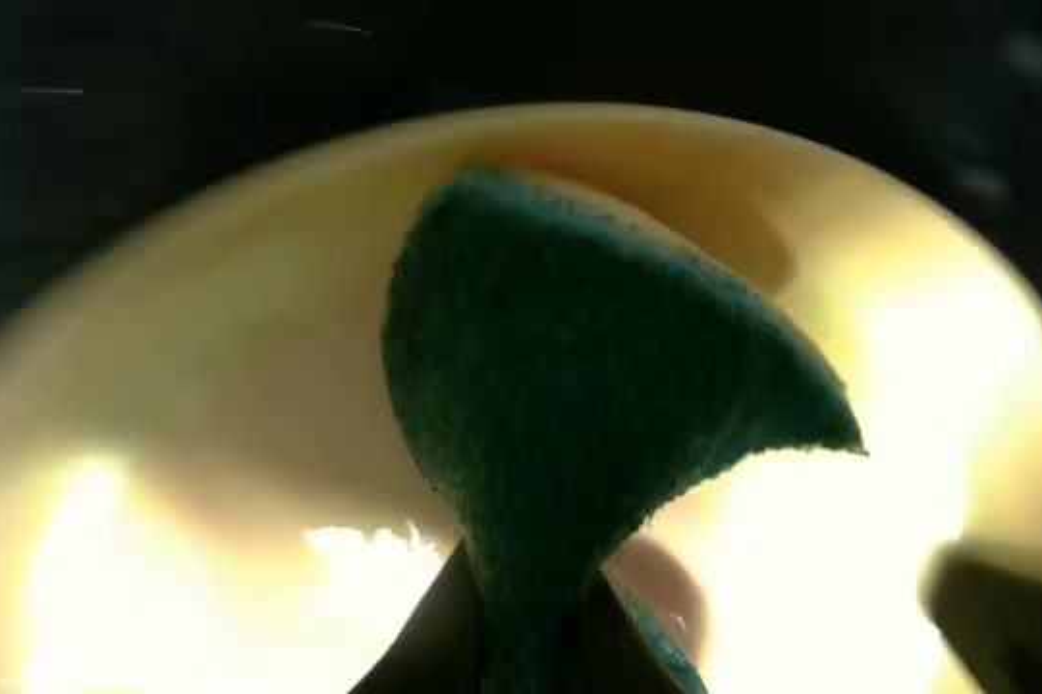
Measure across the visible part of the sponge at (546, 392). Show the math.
Physical span ≈ 5.3 cm
Opposite edges: (424, 475), (726, 271)
Span in pixels = √((726 − 424)² + (475 − 271)²) = 364 px
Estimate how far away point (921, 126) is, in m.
0.09
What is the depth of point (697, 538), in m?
0.11
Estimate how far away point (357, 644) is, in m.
0.11
